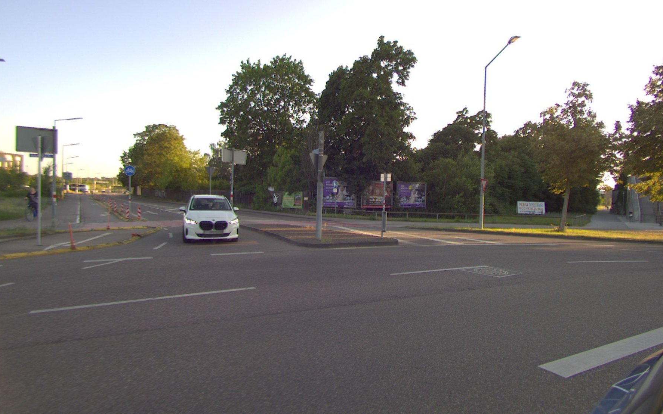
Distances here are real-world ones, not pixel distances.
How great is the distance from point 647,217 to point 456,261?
47111 millimetres

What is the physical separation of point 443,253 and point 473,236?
706cm

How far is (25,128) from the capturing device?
16.4 metres

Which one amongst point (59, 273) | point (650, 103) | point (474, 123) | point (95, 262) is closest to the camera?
point (59, 273)

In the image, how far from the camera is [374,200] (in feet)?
119

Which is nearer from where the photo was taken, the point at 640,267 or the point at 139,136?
the point at 640,267

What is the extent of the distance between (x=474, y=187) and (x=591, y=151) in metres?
14.6

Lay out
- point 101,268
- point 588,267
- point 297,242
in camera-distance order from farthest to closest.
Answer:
1. point 297,242
2. point 588,267
3. point 101,268

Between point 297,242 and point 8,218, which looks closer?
point 297,242

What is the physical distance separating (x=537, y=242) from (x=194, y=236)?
13.3 meters

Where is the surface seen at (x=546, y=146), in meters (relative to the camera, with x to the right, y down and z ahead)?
(12.56, -3.38, 21.83)

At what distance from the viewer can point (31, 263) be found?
8.04m

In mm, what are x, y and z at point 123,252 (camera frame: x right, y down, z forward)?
(-5561, 1169, 9836)

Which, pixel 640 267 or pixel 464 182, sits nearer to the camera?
pixel 640 267

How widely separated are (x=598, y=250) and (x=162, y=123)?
267 ft

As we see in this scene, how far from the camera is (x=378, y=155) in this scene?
3114cm

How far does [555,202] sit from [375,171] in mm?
52220

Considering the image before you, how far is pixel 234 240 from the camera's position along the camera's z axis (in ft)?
41.8

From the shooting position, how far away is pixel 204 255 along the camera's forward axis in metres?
9.55

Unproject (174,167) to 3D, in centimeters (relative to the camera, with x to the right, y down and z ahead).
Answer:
(-2535, -613, 5932)

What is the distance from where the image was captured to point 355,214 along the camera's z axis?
2990 centimetres

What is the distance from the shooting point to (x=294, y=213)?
33.2 m

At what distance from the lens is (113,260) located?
8.68 meters
